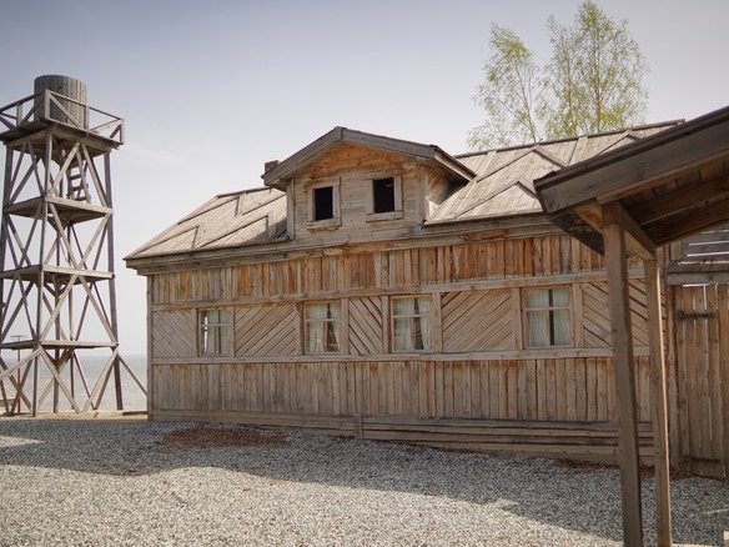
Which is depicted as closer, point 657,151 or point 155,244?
point 657,151

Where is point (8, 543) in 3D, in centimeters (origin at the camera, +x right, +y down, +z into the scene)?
(-388, 294, 719)

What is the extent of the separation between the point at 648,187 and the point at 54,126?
67.1 feet

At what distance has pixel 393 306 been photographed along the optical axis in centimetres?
1363

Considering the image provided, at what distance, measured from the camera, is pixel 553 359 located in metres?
11.7

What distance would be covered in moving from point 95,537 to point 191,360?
8.93m

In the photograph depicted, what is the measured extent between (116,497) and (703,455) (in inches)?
342

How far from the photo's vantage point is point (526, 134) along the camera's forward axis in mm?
23251

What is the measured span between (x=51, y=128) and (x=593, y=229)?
1999 centimetres

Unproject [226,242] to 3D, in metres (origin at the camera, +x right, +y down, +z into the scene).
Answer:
(-3.32, -0.74, 15.78)

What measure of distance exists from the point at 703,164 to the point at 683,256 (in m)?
6.80

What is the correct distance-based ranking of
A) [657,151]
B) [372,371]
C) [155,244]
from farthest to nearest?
[155,244] > [372,371] > [657,151]

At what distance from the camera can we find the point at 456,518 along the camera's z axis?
7.79 meters

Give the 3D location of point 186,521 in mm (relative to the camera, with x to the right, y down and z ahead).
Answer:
(-2142, 2987, 7910)

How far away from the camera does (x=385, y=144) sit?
13.4 meters

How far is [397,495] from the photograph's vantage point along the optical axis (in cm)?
914

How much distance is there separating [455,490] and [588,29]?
60.4ft

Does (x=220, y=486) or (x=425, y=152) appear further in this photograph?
(x=425, y=152)

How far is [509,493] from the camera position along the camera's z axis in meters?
9.19

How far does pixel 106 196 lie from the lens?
2252cm

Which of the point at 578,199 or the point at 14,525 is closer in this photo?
the point at 578,199

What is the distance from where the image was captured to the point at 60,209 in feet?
70.6

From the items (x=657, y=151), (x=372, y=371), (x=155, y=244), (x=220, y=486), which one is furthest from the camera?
(x=155, y=244)
